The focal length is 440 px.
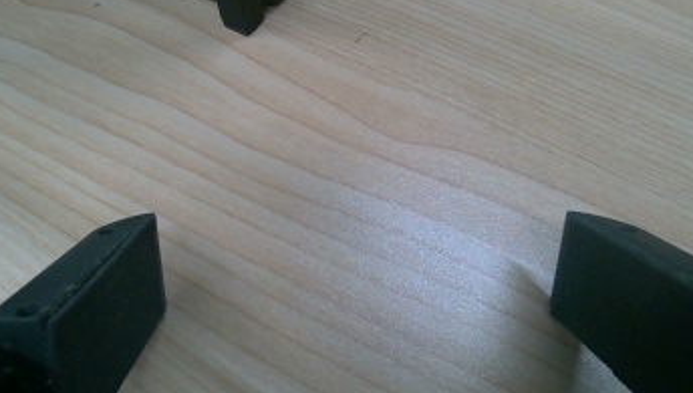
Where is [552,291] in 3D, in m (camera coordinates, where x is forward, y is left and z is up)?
(0.098, -0.044, -0.020)

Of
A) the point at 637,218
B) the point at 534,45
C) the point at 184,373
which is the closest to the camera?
the point at 184,373

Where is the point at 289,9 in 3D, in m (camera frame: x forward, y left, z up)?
(0.144, 0.019, 0.062)

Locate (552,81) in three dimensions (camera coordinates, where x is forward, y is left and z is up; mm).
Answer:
(135, -61, 34)

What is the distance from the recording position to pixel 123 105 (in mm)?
122

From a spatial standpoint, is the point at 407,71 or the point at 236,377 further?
the point at 407,71

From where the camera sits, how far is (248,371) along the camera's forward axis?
0.297 ft

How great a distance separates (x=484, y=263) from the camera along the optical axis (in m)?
0.106

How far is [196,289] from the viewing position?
98mm

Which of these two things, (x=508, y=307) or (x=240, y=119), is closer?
(x=508, y=307)

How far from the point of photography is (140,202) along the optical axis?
108 mm

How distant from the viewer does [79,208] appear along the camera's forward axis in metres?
0.106

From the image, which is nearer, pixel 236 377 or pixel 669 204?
pixel 236 377

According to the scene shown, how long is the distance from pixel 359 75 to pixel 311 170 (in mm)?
36

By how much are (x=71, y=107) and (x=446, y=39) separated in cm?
11.5

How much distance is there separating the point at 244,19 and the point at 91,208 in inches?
2.82

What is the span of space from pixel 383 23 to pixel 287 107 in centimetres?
4.6

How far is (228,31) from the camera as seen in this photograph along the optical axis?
0.453 ft

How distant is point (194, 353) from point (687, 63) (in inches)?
6.40

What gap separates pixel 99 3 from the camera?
0.142m

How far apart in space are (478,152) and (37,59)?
5.32 inches

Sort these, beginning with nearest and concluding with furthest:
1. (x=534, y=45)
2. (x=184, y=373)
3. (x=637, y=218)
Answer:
(x=184, y=373), (x=637, y=218), (x=534, y=45)

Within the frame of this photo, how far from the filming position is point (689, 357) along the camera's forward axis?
0.202 feet
